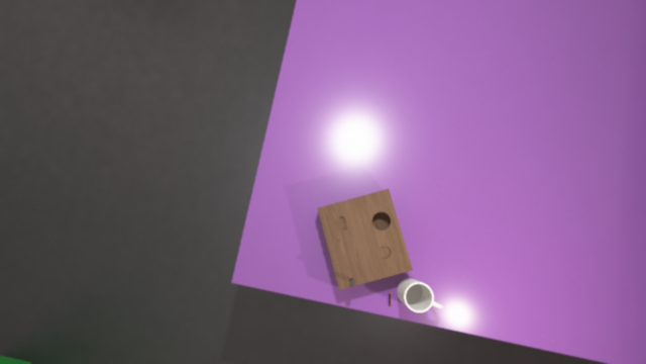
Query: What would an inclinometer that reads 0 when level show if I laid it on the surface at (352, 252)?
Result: 0°
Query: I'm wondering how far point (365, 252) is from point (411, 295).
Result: 6.8 inches
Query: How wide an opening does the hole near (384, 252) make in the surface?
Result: 1.2 inches
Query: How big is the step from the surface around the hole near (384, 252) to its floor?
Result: 0.2 inches
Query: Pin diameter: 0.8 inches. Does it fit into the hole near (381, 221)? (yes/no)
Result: yes
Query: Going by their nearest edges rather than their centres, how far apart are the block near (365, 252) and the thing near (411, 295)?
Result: 1.0 inches
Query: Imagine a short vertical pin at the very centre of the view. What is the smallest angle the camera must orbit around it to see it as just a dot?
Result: 9°
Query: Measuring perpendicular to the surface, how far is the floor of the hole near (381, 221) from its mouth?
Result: 1.5 inches
